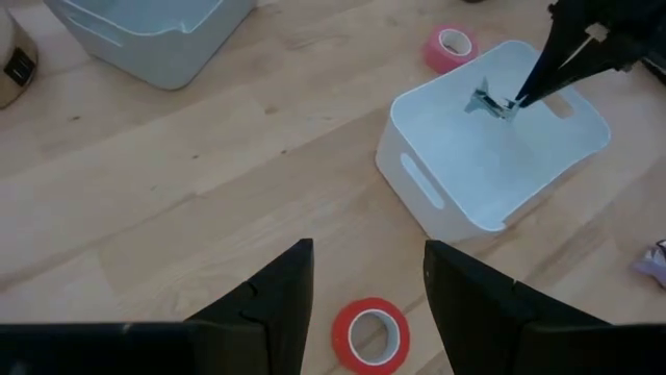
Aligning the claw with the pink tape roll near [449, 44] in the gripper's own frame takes 13.2 centimetres to the right and 8.5 centimetres up.
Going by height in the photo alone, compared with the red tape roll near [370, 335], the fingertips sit higher.
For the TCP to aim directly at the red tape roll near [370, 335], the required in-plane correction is 2.0 centimetres to the right and 16.1 centimetres down.
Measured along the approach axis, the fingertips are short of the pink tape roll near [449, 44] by 36.7 centimetres.
